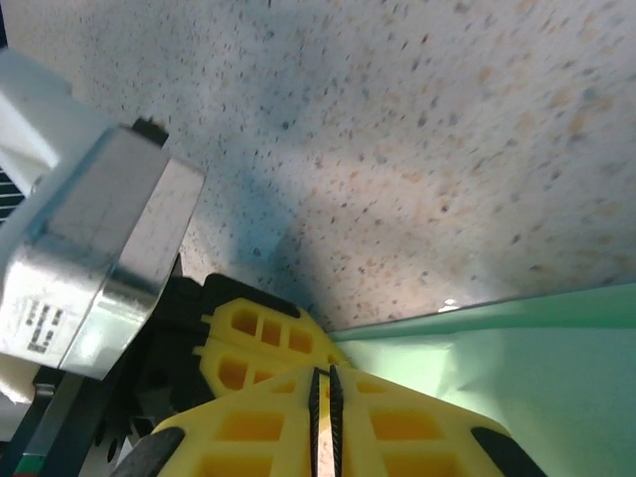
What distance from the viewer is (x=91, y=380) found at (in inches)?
4.20

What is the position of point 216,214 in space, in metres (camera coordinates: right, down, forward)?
(-0.056, -0.015, 0.211)

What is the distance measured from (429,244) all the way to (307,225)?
0.056 m

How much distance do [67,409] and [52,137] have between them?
0.070 m

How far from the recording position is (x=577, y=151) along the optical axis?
0.091m

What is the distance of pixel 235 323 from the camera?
0.139 metres

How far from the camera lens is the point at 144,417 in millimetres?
122

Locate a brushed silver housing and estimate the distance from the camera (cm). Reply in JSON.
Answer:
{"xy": [90, 258], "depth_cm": 6.5}

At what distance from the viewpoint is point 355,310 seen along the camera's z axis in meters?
0.150

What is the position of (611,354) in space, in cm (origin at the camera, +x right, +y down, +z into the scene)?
(7.1, 2.7, 9.3)

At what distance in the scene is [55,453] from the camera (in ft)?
0.307

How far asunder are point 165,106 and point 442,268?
192 millimetres

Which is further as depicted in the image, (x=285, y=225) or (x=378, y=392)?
(x=285, y=225)

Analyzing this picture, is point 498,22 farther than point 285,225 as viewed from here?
No

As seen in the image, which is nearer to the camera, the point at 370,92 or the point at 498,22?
the point at 498,22

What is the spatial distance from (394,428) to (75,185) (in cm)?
7.3

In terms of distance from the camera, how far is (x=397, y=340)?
0.138 metres

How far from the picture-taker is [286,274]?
17.7 cm
